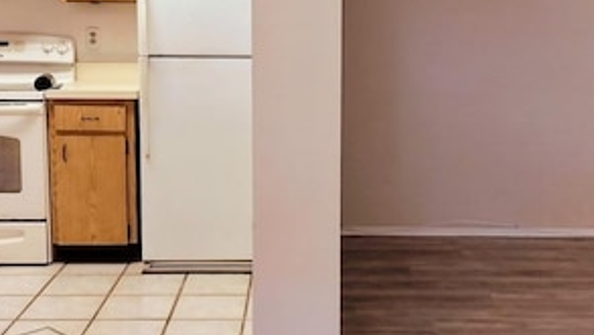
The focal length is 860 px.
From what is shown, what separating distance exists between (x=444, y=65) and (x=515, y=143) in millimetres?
593

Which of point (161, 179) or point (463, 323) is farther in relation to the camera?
point (161, 179)

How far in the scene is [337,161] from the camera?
95.3 inches

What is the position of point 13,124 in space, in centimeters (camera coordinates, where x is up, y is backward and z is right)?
(21, -426, -140)

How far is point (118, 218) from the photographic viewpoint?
439 cm

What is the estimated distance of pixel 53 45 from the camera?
4.75 metres

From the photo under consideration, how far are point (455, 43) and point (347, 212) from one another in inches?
44.2

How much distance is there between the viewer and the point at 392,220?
4907 mm

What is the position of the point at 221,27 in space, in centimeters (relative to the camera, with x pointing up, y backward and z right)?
(66, -404, -35)

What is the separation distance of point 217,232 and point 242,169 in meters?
0.34

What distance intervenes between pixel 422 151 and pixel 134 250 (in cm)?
167

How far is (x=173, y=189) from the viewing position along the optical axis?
4216mm

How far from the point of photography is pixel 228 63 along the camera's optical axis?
409 cm

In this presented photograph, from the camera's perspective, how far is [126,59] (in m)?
4.81

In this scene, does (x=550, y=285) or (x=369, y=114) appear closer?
(x=550, y=285)

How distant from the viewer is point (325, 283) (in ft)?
8.16

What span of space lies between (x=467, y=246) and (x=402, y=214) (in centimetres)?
44

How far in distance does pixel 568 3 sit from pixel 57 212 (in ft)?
9.65

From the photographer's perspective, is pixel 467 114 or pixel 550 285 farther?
pixel 467 114

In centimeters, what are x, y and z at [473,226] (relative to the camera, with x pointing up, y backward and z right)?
(-33, -489, 100)

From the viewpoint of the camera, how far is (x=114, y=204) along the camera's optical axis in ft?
14.4
